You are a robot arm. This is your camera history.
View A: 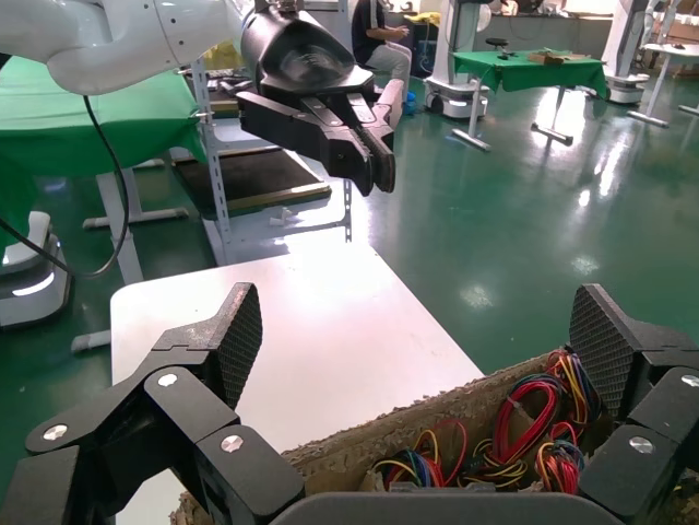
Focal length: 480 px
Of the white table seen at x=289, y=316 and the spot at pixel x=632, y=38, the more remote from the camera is the spot at pixel x=632, y=38.
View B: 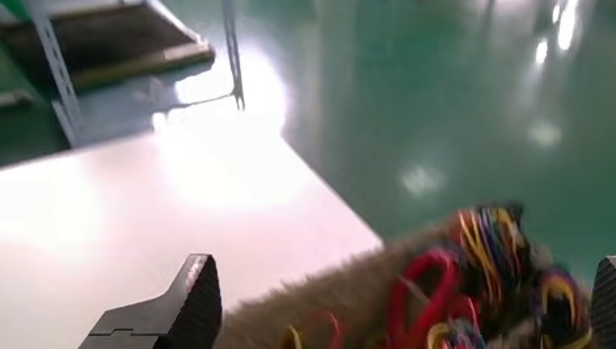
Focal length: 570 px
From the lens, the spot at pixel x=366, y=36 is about 2.91 meters away.
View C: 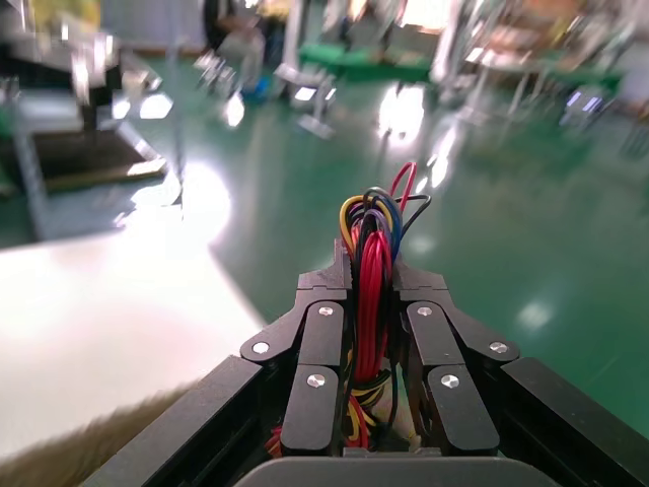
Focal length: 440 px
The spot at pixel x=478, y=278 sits 2.18 meters from the camera.
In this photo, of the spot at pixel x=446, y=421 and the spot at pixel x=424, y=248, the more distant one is the spot at pixel x=424, y=248.
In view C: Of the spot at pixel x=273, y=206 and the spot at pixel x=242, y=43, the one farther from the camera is the spot at pixel x=242, y=43.
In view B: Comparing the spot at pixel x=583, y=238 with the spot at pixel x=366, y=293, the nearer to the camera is the spot at pixel x=366, y=293.
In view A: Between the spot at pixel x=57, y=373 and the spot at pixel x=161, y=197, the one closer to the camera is the spot at pixel x=57, y=373.
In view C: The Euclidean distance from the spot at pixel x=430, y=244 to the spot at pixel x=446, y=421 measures 2.39 meters.
